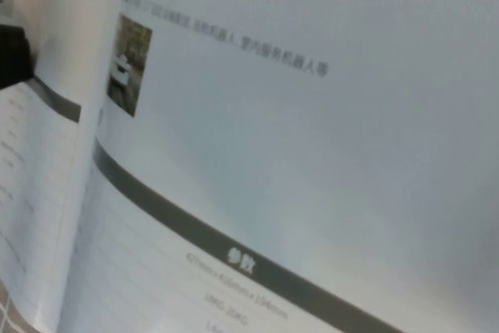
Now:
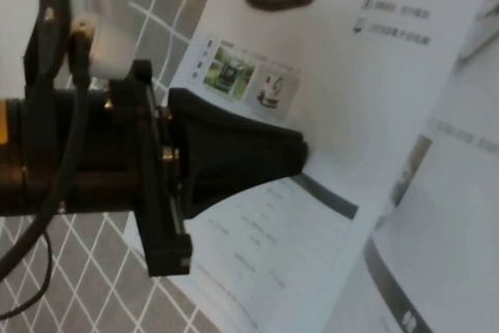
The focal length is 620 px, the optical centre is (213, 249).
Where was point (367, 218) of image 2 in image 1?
[89, 118]
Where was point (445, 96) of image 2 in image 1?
out of view
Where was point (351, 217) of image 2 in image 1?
[77, 120]
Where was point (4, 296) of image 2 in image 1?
out of view
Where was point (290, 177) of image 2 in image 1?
[25, 83]
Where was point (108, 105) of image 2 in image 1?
out of view
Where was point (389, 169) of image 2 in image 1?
[102, 57]
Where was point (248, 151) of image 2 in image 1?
out of view
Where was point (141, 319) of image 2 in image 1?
out of view
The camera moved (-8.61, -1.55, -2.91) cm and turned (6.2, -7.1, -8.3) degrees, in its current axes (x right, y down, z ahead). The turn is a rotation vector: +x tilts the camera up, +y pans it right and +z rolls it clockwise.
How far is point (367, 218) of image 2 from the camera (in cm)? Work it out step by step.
Same point in image 1: (89, 118)
Lens distortion: small
With the camera's turn undone = (89, 118) rotated by (-6.2, 7.1, 8.3) degrees = (183, 178)
Parallax in x = 183 − 367 = -184 px
Pixels from centre = 183 − 213 = -30 px
Depth = (focal length × move right − pixels from centre × move ahead) ÷ parallax = (620 × (-8.61) − (-30) × (-2.91)) ÷ (-184) = (-5338.2 − 87.3) ÷ (-184) = -5425.5 ÷ (-184) = 29.5 cm
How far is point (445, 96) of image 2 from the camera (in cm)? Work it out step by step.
Same point in image 1: out of view, so can't triangulate
Depth ≈ 26.4 cm
